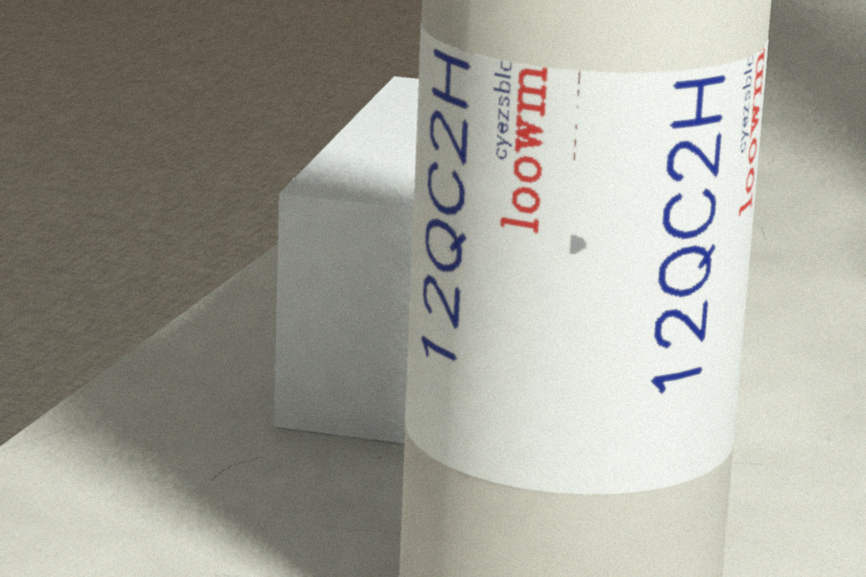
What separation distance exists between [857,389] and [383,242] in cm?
12.8

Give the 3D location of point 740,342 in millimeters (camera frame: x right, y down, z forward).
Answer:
(54, 10, 468)

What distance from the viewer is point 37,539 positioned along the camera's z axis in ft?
1.71

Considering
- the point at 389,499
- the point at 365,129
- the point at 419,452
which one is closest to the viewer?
the point at 419,452

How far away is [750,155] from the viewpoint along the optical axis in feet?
1.49

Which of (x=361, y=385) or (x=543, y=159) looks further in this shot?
(x=361, y=385)

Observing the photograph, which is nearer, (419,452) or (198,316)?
(419,452)

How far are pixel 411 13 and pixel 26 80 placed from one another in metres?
0.64

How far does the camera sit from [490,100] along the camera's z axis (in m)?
0.44

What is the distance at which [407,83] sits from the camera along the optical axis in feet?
2.12

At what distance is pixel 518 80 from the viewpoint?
43.4 centimetres

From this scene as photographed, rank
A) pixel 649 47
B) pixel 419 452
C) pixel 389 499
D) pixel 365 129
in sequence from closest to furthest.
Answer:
1. pixel 649 47
2. pixel 419 452
3. pixel 389 499
4. pixel 365 129

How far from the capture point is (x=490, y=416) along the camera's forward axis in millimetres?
455

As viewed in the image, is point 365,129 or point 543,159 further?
point 365,129

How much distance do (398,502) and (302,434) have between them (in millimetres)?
41

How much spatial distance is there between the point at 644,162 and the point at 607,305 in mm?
25

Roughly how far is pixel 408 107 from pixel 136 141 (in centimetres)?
244.1

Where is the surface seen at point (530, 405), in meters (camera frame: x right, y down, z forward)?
(0.017, 0.020, 0.451)

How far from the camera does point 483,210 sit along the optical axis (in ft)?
1.46

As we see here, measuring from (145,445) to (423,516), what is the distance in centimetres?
11.2

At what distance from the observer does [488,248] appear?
446 millimetres

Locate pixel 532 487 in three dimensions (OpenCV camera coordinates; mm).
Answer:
(17, 34, 456)

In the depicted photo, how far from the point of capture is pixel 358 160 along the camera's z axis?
0.58 meters
